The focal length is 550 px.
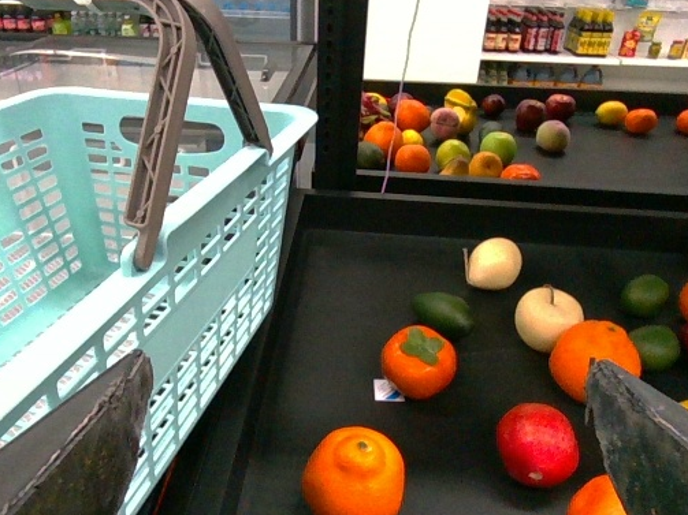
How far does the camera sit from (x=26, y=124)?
0.466 meters

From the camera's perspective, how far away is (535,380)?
2.211 feet

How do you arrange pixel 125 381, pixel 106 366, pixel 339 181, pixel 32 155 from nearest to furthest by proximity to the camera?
pixel 125 381, pixel 106 366, pixel 32 155, pixel 339 181

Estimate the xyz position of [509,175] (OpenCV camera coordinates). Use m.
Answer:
(0.336, -0.167, 1.127)

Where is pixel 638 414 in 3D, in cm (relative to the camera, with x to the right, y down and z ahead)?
(4.6, 2.5, 8.8)

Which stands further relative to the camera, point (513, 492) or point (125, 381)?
point (513, 492)

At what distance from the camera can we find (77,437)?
73 millimetres

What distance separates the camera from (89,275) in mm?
549

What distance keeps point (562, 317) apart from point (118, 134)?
561 millimetres

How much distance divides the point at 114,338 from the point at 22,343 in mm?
281

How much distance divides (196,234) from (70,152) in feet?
0.953

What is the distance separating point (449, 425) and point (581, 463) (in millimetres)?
137

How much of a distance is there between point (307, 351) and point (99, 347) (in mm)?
469

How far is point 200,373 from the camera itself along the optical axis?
37.9cm

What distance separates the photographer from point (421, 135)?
139.0 cm

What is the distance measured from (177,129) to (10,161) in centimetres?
30.3

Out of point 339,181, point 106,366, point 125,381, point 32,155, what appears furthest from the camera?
point 339,181

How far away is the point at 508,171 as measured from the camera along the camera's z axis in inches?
44.98

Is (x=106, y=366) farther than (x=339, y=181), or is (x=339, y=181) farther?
(x=339, y=181)

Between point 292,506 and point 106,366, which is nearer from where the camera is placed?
point 106,366

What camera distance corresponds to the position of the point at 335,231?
957mm

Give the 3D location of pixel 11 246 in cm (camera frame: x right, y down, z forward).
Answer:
(-29.3, -1.0, 46.5)

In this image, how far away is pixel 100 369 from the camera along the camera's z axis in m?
0.244
